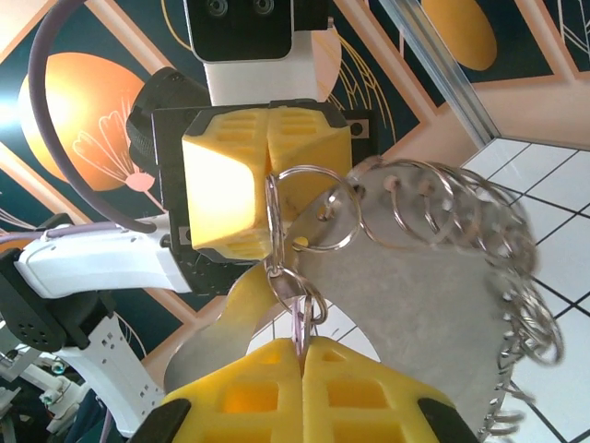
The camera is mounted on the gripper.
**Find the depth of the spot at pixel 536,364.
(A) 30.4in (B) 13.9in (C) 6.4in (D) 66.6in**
B

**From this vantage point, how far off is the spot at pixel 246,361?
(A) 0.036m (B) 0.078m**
B

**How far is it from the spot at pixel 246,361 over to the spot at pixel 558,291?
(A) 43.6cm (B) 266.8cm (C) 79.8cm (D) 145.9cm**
A

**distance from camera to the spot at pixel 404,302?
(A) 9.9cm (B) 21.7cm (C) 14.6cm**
A

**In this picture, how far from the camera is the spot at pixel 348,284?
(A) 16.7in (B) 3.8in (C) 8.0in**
B

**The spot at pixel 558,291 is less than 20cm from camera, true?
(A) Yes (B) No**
B

